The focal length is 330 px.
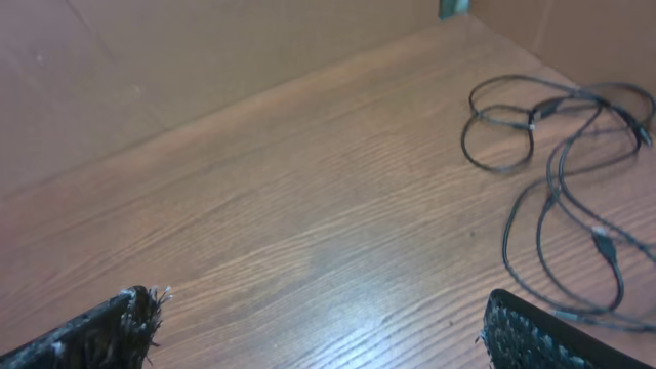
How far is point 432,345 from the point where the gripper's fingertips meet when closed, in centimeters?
35.4

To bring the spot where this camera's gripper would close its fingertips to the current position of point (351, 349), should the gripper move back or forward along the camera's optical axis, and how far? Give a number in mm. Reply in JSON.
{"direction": "forward", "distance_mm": 307}

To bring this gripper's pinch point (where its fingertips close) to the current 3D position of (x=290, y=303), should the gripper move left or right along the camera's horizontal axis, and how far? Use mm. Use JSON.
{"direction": "left", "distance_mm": 47}

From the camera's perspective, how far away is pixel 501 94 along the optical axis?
594 millimetres

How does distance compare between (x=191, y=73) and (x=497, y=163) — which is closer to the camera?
(x=497, y=163)

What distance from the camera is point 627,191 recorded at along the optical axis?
446mm

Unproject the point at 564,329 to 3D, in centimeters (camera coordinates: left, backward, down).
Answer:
(-5.0, -6.9, 3.1)

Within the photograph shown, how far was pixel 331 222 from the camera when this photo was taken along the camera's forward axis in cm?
51.0

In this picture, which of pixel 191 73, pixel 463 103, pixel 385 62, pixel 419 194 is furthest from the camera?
pixel 385 62

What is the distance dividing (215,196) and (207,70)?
0.27m

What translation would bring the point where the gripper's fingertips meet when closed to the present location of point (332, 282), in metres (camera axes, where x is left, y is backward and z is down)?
(-0.010, -0.361, 0.101)

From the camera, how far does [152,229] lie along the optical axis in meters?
0.57

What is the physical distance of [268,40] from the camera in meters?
0.67

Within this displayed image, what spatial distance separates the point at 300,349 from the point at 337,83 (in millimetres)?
514

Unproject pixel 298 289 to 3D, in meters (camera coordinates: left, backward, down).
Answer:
(0.037, -0.459, 0.147)

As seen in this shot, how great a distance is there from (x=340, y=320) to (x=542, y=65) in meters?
0.59

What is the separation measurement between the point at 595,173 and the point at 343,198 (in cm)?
36.3

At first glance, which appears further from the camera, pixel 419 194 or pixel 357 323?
pixel 419 194

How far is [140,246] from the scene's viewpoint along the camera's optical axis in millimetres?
558

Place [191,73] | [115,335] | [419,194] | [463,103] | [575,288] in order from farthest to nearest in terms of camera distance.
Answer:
[191,73]
[463,103]
[419,194]
[575,288]
[115,335]

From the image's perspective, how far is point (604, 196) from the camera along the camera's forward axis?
449 millimetres

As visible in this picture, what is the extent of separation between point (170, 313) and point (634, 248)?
616 millimetres

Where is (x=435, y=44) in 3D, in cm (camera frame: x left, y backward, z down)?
(-23.8, -71.8, -30.0)

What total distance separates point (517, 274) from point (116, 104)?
0.75 meters

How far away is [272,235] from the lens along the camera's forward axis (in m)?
0.52

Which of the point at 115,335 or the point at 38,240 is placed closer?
the point at 115,335

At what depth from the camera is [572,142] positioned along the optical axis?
1.660 ft
